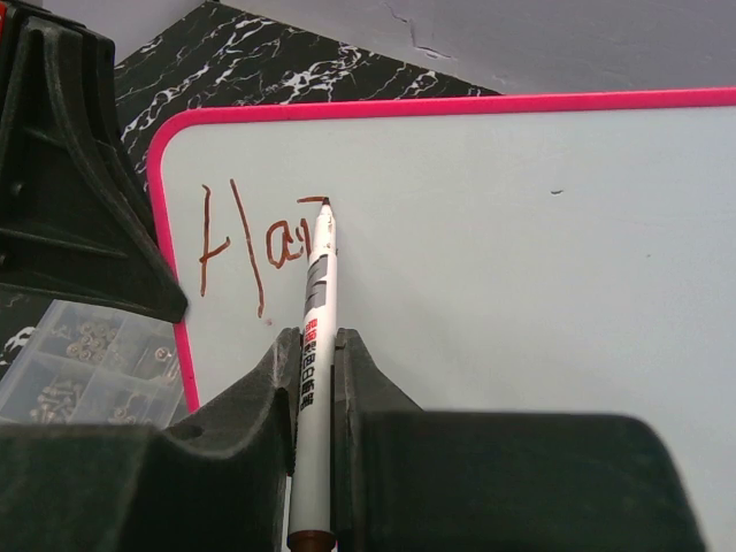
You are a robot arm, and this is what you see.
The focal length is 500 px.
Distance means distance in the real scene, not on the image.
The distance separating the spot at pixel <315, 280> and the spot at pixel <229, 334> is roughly 78mm.
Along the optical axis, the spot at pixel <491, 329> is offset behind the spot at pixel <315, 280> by 46mm.
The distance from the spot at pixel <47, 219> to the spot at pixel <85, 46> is 68mm.
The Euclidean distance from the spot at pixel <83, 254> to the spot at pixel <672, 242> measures 226mm.
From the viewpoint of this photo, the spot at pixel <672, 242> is 188mm away.
